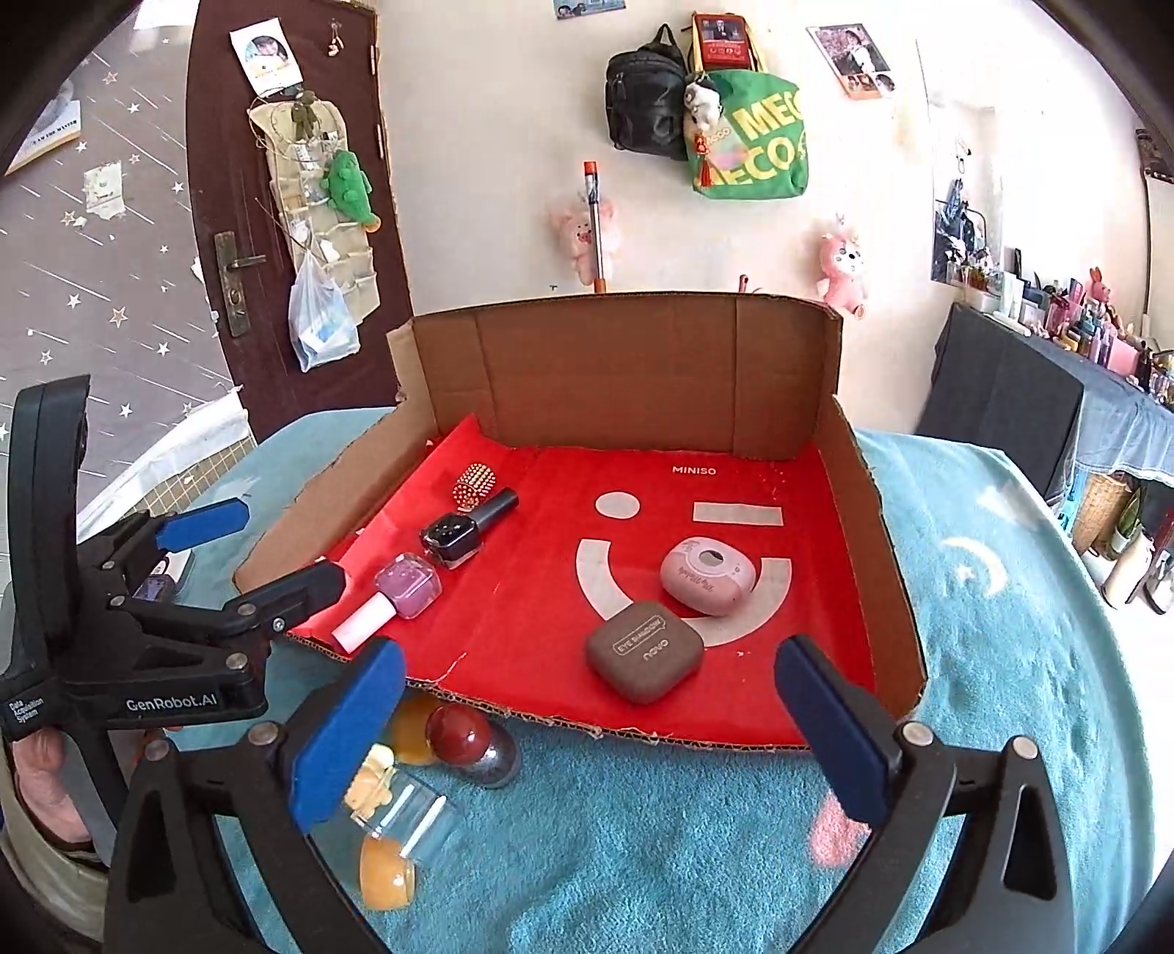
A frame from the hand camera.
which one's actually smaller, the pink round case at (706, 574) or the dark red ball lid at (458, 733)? the dark red ball lid
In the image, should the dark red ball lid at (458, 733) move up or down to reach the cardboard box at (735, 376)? up
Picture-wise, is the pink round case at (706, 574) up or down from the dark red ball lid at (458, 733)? up
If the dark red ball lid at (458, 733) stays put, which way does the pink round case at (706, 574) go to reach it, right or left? left
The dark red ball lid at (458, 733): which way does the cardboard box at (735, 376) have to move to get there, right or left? left
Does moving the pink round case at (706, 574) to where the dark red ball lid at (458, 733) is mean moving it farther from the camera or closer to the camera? closer
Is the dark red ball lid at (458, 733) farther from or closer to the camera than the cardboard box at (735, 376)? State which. closer
